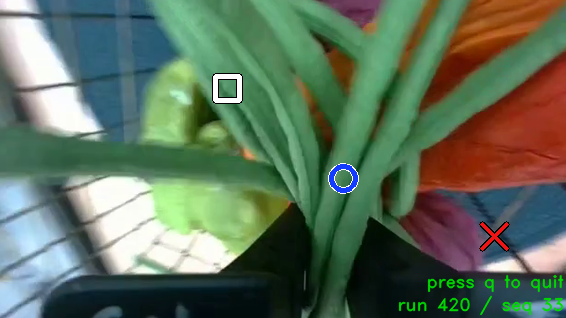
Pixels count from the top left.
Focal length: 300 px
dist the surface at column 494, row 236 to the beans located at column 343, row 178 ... 0.159 meters
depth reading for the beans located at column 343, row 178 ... 0.081 meters
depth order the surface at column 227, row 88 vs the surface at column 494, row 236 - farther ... the surface at column 494, row 236
